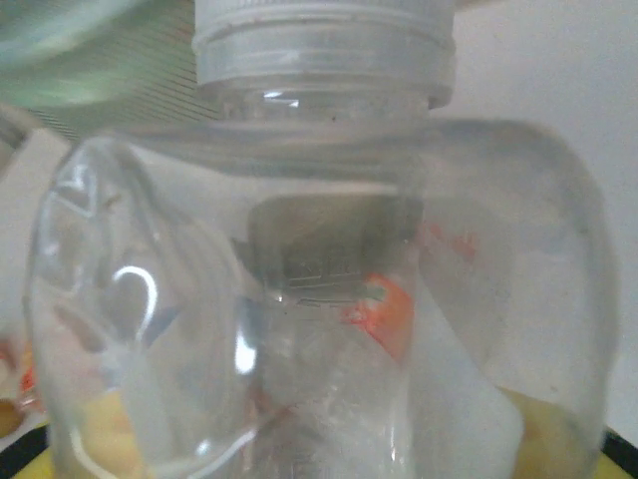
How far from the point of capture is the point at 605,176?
0.323m

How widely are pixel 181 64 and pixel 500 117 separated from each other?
1.025 feet

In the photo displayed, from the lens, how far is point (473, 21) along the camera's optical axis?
0.482m

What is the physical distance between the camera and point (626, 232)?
295 mm

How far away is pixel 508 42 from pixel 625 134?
0.178m

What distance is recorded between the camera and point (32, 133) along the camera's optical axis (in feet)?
2.620

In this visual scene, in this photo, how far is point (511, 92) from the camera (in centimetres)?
40.4

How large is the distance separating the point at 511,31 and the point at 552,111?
13.9 cm

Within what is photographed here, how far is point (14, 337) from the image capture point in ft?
1.593

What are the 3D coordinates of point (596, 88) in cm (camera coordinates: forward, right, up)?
(37.0, 26.7, 14.4)

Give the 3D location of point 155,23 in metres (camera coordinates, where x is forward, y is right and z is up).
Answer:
(0.322, -0.135, 0.179)

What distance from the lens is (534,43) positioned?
1.402 ft

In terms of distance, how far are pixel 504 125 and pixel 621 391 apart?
0.252 meters

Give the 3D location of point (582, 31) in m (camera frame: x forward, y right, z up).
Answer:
(0.412, 0.282, 0.221)

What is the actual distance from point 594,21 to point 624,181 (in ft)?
0.702

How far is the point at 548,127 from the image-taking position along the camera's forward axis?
0.366 m

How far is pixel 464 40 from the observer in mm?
470
